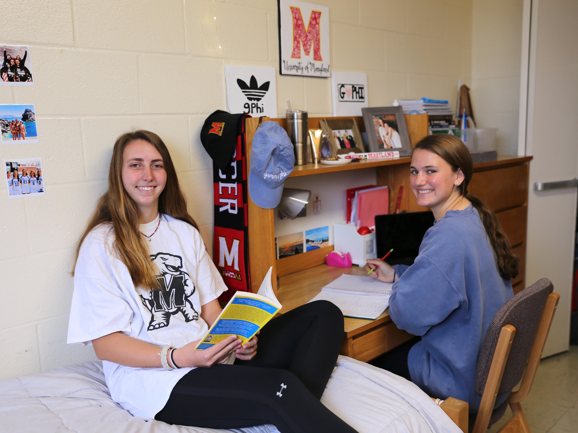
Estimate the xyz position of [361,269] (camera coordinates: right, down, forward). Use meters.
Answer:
(0.35, 0.26, 2.30)

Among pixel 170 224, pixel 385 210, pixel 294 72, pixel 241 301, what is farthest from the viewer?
pixel 385 210

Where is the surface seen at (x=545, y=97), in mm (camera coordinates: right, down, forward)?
(1480, -687, 2745)

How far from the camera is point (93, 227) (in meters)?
1.52

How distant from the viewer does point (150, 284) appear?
149 centimetres

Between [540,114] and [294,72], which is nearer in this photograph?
[294,72]

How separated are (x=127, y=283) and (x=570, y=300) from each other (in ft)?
9.38

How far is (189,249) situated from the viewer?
1674 mm

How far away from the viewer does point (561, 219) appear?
2.98 metres

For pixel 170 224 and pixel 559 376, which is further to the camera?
pixel 559 376

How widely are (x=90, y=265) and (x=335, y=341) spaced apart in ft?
2.63

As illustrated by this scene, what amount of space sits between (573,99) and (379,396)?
2434mm

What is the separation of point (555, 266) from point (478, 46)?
1.54m

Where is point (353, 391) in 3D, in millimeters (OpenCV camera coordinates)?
(196, 534, 1446)

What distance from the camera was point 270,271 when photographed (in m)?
1.57

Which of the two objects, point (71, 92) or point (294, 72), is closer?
point (71, 92)

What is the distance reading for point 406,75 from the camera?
9.04 feet

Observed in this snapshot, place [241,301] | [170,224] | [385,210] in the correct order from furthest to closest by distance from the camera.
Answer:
[385,210] → [170,224] → [241,301]

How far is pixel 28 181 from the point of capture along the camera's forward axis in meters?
1.49

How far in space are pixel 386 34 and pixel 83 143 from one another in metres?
1.76

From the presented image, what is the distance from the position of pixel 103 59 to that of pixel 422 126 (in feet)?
5.27

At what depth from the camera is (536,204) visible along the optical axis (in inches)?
112

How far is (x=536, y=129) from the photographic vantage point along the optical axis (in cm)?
275
